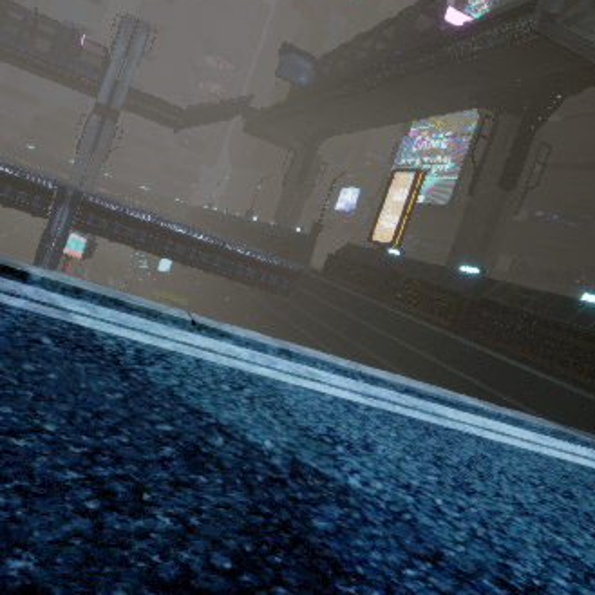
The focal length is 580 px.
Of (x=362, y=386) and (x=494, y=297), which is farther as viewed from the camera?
(x=494, y=297)

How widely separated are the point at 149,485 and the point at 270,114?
5289 centimetres

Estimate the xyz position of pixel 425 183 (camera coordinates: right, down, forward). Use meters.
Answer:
(9.37, -8.64, 43.13)

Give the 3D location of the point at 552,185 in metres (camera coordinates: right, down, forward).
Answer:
(13.71, -6.24, 32.01)

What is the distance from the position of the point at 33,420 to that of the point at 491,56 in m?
26.4

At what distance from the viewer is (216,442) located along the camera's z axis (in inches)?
73.5

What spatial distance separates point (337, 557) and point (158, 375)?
3.77ft

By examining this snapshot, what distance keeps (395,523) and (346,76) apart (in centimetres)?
3633

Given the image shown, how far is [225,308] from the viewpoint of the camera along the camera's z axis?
4408cm

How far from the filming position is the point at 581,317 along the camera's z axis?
51.0 feet

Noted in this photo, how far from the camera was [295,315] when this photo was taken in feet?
101

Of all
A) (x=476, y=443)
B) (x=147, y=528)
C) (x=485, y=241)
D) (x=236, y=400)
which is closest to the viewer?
(x=147, y=528)

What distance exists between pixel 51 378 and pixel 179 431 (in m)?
0.46

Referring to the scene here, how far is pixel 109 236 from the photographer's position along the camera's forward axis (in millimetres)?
28257

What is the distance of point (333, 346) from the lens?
84.8 ft

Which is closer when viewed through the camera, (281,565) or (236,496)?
(281,565)

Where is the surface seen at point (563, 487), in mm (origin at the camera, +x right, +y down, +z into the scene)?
(1293, 917, 3033)

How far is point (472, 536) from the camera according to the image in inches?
75.6

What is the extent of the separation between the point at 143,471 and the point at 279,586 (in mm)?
462

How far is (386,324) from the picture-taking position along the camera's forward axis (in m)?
22.5

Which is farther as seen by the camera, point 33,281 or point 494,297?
point 494,297

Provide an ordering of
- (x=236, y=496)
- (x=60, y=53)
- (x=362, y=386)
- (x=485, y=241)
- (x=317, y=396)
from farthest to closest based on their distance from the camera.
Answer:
1. (x=60, y=53)
2. (x=485, y=241)
3. (x=362, y=386)
4. (x=317, y=396)
5. (x=236, y=496)

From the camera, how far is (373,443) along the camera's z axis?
2523mm
